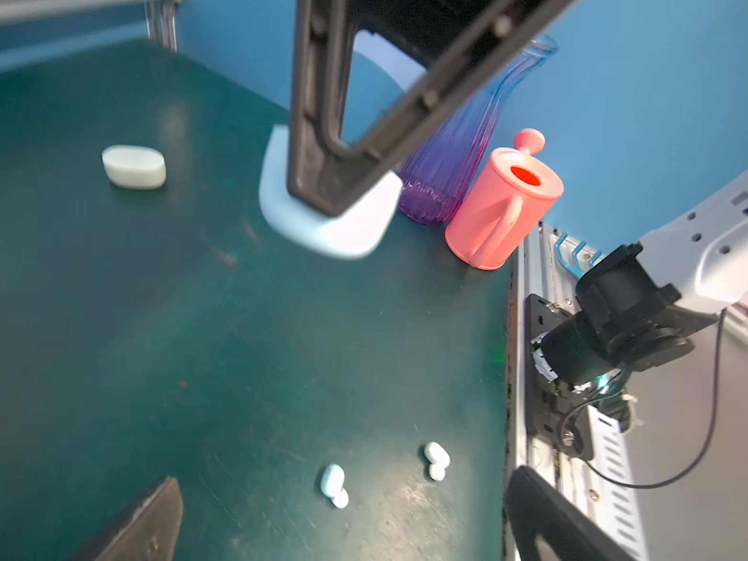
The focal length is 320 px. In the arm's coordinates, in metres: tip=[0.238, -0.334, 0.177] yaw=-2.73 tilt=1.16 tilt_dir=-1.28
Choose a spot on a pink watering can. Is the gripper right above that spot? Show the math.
Pink watering can: at (516, 192)
Where the gripper would land: (267, 548)
Gap right in the image ≈ 0.233 m
Gap up in the image ≈ 0.308 m
Image right, in the arm's axes = (cos(yaw), sin(yaw)) = (cos(-2.73), sin(-2.73)) = (-0.916, -0.400)
Image up, in the arm's axes = (-sin(yaw), cos(yaw)) = (0.400, -0.916)
Move = gap right × image right + gap up × image up = 0.233 × (-0.916, -0.400) + 0.308 × (0.400, -0.916) = (-0.090, -0.375) m
New position = tip + move = (0.238, -0.334) + (-0.090, -0.375) = (0.148, -0.709) m
Distance to move = √((-0.090)² + (-0.375)²) = 0.386 m
Lined up (within 0.02 m)? 0.386 ≥ 0.02, so no
